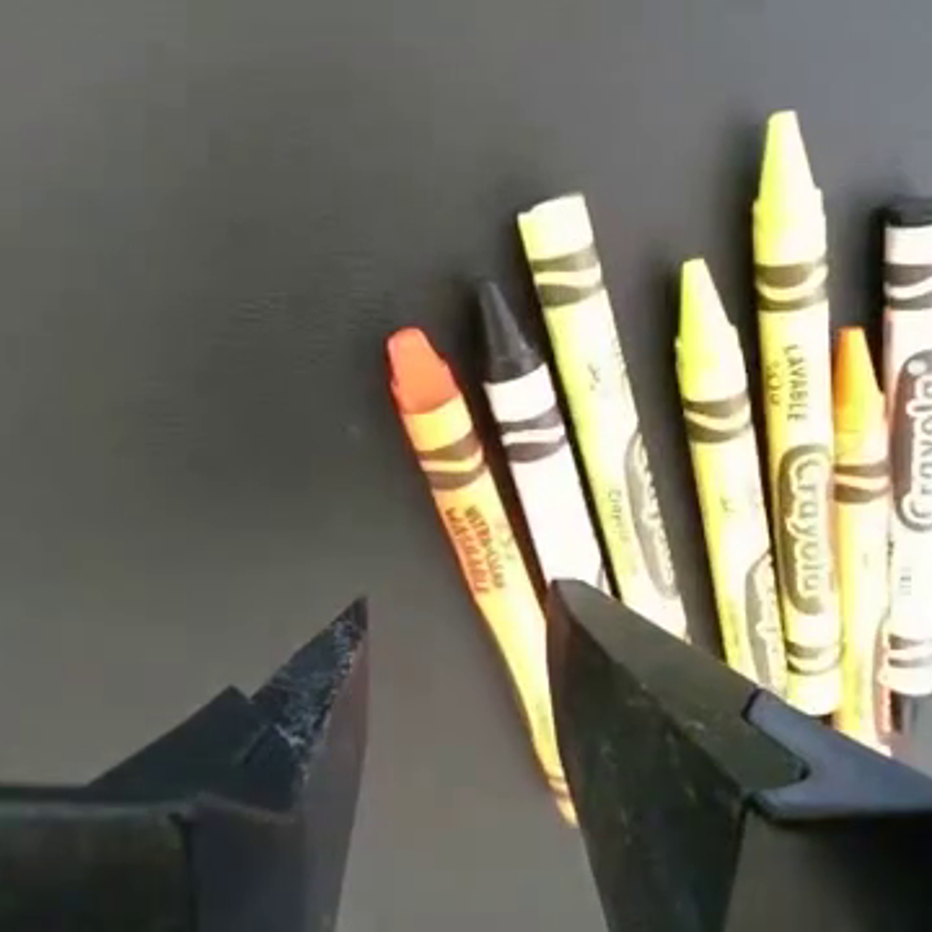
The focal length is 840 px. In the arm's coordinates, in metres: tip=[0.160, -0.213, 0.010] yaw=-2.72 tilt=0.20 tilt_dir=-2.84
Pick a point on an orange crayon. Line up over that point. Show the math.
Orange crayon: at (446, 443)
Going straight down, the gripper lands at: (409, 569)
Gap right in the picture ≈ 0.002 m
Gap up in the picture ≈ 0.022 m
Picture right, in the arm's axes = (cos(yaw), sin(yaw)) = (cos(-2.72), sin(-2.72)) = (-0.912, -0.409)
Picture up, in the arm's axes = (-sin(yaw), cos(yaw)) = (0.409, -0.912)
Move = gap right × picture right + gap up × picture up = 0.002 × (-0.912, -0.409) + 0.022 × (0.409, -0.912) = (0.007, -0.021) m
New position = tip + move = (0.160, -0.213) + (0.007, -0.021) = (0.167, -0.234) m
Distance to move = √(0.007² + (-0.021)²) = 0.022 m
Lined up before moving (within 0.02 m)? 0.022 ≥ 0.02, so no
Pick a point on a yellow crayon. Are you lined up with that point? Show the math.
Yellow crayon: at (793, 270)
Going straight down, the gripper lands at: (409, 569)
Gap right in the picture ≈ 0.047 m
Gap up in the picture ≈ 0.043 m
Picture right, in the arm's axes = (cos(yaw), sin(yaw)) = (cos(-2.72), sin(-2.72)) = (-0.912, -0.409)
Picture up, in the arm's axes = (-sin(yaw), cos(yaw)) = (0.409, -0.912)
Move = gap right × picture right + gap up × picture up = 0.047 × (-0.912, -0.409) + 0.043 × (0.409, -0.912) = (-0.025, -0.058) m
New position = tip + move = (0.160, -0.213) + (-0.025, -0.058) = (0.135, -0.271) m
Distance to move = √((-0.025)² + (-0.058)²) = 0.063 m
Lined up (within 0.02 m)? 0.063 ≥ 0.02, so no
